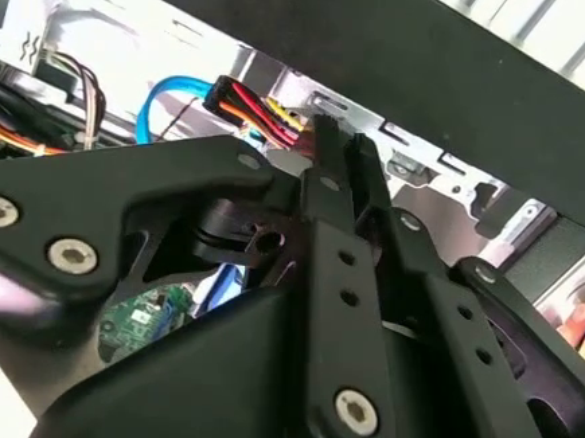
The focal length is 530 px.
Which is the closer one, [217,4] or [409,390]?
[409,390]

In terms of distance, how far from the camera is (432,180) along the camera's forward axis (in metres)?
0.184

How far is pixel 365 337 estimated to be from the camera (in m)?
0.078

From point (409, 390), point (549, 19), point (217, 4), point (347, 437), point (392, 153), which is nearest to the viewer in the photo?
point (347, 437)

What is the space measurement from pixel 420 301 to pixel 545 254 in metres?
0.101

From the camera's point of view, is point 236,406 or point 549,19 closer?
point 236,406

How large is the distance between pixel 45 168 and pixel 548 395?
0.333 feet

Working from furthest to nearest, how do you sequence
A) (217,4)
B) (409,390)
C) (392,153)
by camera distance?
1. (392,153)
2. (217,4)
3. (409,390)

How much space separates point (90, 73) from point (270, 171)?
0.670 feet

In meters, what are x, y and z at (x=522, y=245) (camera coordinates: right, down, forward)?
(0.080, 0.009, 0.184)

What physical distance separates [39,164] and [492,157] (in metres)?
0.128

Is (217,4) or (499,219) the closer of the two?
(217,4)

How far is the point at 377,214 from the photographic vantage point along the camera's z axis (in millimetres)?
131

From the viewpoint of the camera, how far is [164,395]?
0.065 meters

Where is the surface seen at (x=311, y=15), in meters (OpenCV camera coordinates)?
(0.005, -0.055, 0.139)

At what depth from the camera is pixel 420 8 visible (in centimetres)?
13.7

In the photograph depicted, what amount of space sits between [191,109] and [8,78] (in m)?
0.106

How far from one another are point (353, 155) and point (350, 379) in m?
0.094

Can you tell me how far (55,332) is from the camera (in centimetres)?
7.1

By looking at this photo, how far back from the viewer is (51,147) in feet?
0.813

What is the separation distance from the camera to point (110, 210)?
0.083 meters

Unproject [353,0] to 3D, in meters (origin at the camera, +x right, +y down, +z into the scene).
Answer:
(0.016, -0.058, 0.137)

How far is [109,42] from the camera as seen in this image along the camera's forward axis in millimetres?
317
